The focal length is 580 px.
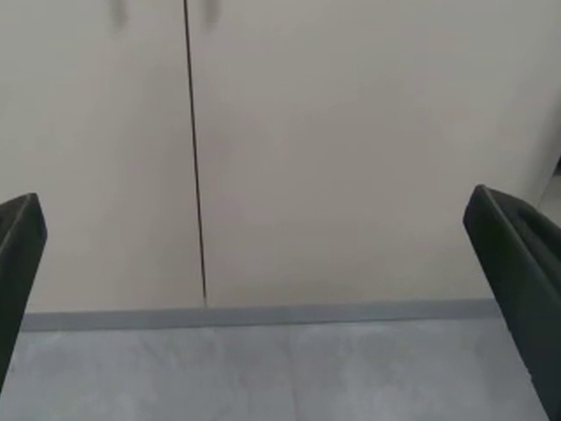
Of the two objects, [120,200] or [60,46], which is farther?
[120,200]

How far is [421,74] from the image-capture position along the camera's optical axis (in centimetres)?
57.4

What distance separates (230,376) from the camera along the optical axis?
80.5 cm

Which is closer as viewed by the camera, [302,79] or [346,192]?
[302,79]

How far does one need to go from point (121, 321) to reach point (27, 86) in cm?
42.5

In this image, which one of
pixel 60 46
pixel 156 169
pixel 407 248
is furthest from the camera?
pixel 407 248

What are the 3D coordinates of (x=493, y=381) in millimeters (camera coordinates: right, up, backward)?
(300, -245, -839)

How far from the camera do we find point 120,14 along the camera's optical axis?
49.7cm

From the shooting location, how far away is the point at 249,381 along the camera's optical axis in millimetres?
802

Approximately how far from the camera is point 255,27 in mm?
521

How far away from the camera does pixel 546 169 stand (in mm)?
673

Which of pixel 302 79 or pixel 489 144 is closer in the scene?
pixel 302 79

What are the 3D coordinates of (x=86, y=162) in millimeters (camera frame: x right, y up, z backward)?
(-210, 52, -595)

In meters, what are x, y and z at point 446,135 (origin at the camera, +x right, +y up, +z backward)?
(0.170, 0.078, -0.626)

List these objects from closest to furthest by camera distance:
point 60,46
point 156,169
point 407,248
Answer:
1. point 60,46
2. point 156,169
3. point 407,248

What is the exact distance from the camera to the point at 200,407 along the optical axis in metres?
0.767

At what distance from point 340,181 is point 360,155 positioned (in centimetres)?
3.9

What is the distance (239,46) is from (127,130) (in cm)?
14.5

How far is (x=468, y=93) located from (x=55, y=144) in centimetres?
42.4

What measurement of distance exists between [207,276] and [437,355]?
37.3 centimetres

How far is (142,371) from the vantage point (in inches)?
31.43

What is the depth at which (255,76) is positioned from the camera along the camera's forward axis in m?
0.554

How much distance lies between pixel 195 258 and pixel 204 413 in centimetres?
22.4
